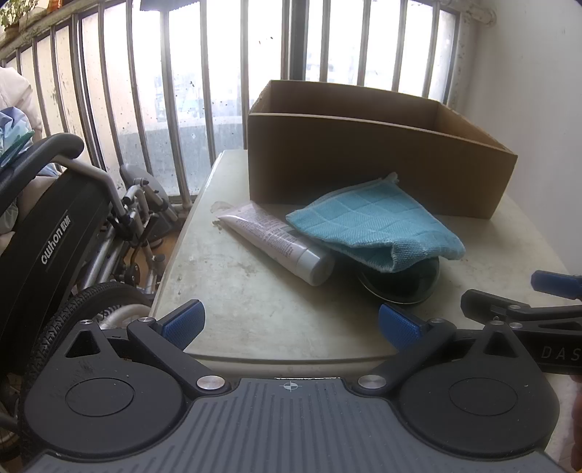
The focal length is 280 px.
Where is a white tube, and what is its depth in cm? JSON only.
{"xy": [276, 242], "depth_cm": 24.7}
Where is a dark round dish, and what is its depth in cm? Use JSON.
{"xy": [404, 284], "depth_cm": 21.2}
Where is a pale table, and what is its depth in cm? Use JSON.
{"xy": [255, 302], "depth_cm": 22.6}
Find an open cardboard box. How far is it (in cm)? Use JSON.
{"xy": [378, 160], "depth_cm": 29.4}
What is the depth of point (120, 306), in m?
0.336
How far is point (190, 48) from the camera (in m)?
0.643
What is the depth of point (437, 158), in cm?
28.2
